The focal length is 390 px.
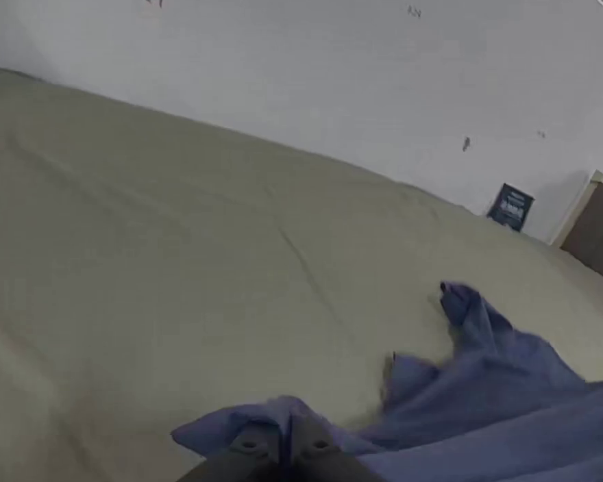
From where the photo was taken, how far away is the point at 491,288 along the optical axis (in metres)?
0.636

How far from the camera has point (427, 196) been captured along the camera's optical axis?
1053 mm

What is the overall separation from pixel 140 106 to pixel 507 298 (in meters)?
0.888

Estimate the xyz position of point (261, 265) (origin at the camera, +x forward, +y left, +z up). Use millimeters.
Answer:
(422, 44, -27)

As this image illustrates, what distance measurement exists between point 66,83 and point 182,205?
714 millimetres

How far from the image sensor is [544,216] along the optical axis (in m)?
1.313

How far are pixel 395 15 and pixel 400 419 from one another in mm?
981

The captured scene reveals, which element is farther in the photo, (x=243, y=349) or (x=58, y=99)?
(x=58, y=99)

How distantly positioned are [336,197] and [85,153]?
447mm

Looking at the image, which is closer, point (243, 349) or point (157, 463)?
point (157, 463)

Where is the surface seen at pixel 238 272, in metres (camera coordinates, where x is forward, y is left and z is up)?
(0.395, 0.064, -0.032)

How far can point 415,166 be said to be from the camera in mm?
1135

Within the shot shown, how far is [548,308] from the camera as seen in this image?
26.54 inches

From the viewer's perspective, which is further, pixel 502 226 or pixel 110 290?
pixel 502 226

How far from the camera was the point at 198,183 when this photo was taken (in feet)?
1.807

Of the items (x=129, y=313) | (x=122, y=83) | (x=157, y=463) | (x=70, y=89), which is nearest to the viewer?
(x=157, y=463)

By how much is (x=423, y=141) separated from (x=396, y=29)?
0.338 meters

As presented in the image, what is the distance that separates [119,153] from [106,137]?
0.072 metres

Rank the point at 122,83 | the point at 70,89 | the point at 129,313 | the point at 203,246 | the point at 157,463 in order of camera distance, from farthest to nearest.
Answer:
the point at 122,83 → the point at 70,89 → the point at 203,246 → the point at 129,313 → the point at 157,463

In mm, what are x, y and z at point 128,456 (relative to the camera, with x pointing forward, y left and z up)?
(190, 101, -126)

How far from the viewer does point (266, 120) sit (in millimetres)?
1003

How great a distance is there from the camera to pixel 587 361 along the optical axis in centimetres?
54.2

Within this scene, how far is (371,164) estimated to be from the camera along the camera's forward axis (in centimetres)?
110.9
